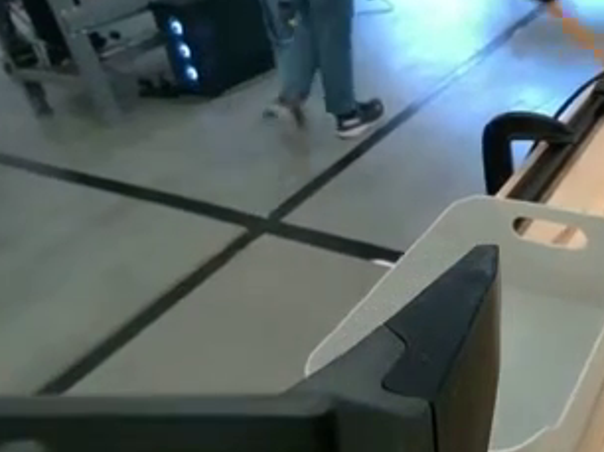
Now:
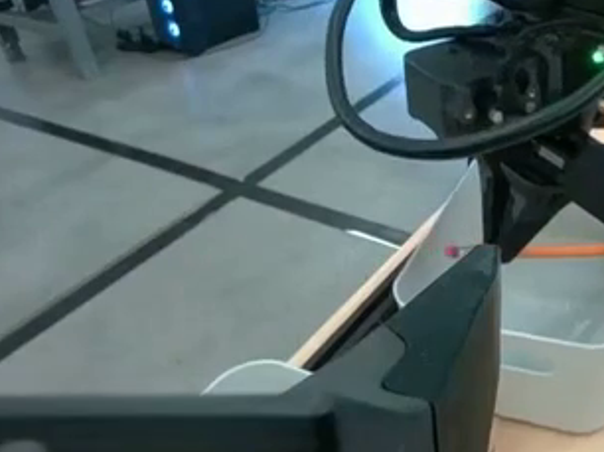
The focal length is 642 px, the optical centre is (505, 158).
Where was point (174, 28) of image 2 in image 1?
[192, 72]
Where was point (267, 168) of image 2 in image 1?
[290, 204]
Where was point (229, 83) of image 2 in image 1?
[249, 122]
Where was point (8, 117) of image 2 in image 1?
[38, 169]
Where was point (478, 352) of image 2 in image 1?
on the gripper
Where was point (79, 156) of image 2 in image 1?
[108, 204]
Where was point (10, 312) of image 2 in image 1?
[48, 362]
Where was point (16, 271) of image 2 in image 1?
[52, 320]
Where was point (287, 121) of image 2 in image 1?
[307, 155]
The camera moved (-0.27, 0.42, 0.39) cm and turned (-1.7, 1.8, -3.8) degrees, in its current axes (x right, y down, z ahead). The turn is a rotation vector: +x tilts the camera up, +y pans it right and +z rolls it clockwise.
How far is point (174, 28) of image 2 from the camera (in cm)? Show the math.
Match in image 1: (192, 72)
Lens distortion: small
Corrected for the turn = (192, 72) rotated by (1.7, -1.8, 3.8) degrees = (172, 29)
Shift in x = 172 - 174 = -2 px, too small to triangulate
Estimated depth ~ 306.9 cm
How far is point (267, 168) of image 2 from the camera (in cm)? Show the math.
Match in image 1: (290, 204)
Lens distortion: small
Corrected for the turn = (290, 204) rotated by (1.7, -1.8, 3.8) degrees = (266, 170)
Shift in y = 170 - 168 = 2 px, too small to triangulate
Estimated depth ~ 222.5 cm
